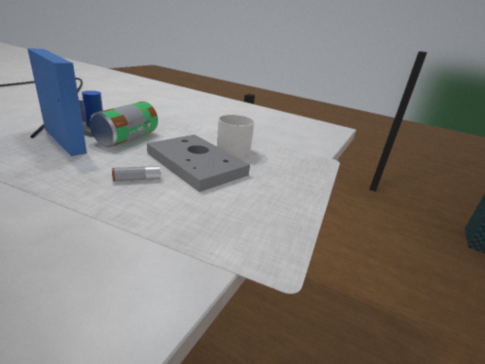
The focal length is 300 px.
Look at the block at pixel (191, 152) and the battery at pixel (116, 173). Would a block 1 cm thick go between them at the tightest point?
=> Yes.
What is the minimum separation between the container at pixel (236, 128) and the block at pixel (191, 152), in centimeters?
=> 1
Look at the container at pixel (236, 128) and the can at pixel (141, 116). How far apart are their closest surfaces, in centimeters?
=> 14
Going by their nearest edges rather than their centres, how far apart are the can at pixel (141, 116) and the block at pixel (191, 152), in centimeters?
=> 5
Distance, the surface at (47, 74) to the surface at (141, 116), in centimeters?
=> 16
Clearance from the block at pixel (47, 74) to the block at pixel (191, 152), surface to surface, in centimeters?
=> 10
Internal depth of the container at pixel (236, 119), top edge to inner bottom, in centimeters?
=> 6
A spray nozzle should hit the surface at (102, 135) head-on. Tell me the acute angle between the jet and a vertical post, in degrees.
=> 90
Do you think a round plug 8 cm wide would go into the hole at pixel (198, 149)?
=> No.
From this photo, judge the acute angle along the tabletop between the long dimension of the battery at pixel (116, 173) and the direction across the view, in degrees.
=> 17
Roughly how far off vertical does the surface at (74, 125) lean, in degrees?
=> 0
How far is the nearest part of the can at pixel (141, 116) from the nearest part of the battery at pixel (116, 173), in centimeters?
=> 10
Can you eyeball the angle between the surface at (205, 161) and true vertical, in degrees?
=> 90
